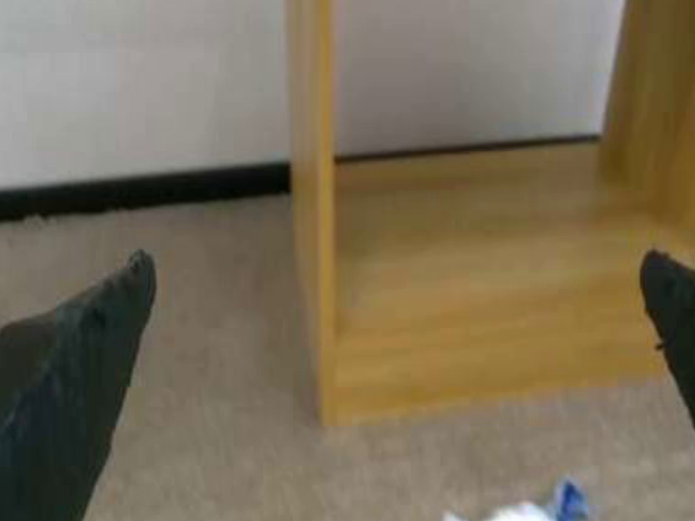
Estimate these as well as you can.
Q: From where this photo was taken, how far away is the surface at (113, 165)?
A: Estimated at 1.051 metres.
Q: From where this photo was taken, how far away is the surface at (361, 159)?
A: Estimated at 1.117 metres.
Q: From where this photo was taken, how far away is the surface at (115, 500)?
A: Estimated at 0.642 metres.
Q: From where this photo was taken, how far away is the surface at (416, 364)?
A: Estimated at 0.702 metres.
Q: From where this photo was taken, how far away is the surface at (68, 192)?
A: Estimated at 1.048 metres.
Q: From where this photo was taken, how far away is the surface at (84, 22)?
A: Estimated at 0.963 metres.
